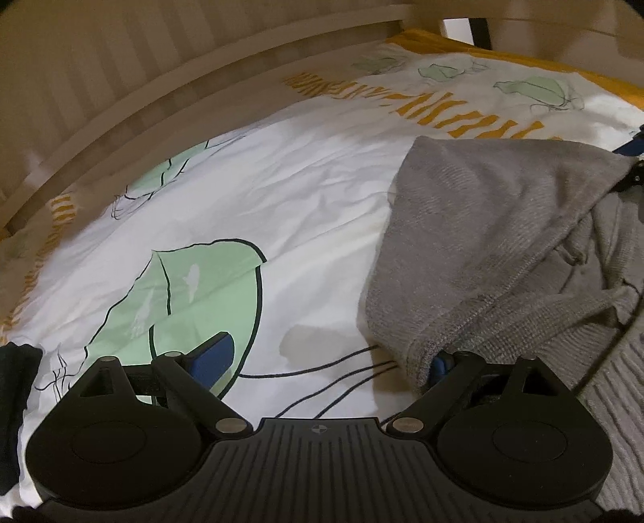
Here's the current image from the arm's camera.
How far is the spot at pixel (202,120) away from the bed sheet at (281,200)? Tell me briefly. -> About 577 mm, straight-line.
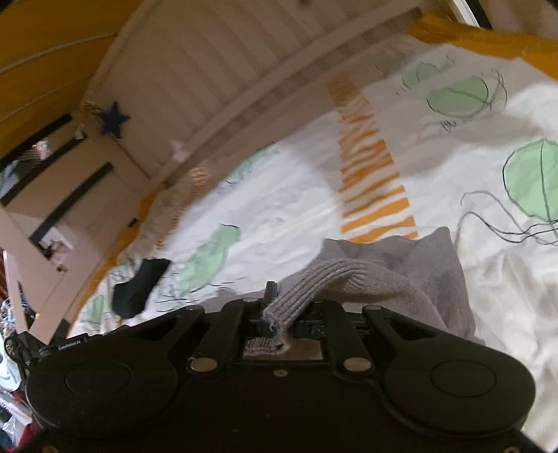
How far is the spot at pixel (220,150) away from the spot at pixel (385,29)? Tell me briefly. -> About 989 mm, straight-line.
